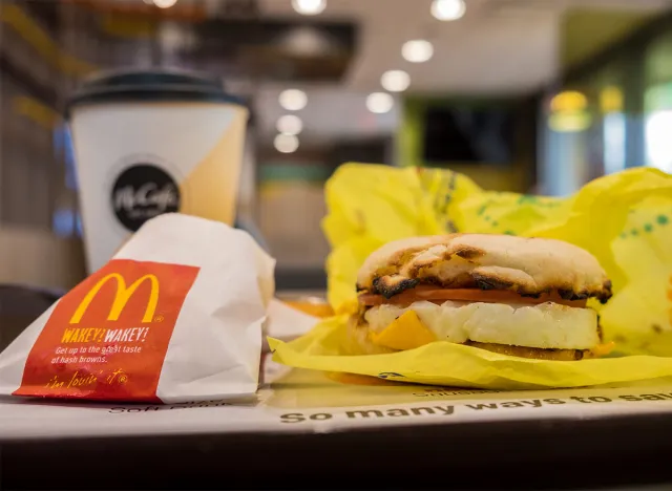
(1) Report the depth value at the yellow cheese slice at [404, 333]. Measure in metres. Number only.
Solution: 0.383
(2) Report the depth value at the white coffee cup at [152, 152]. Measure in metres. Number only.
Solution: 0.479
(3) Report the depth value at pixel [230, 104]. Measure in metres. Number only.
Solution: 0.497
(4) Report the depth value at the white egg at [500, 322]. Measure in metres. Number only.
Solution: 0.374
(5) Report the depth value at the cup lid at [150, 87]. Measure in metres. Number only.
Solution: 0.473
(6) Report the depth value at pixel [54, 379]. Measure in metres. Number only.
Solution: 0.349
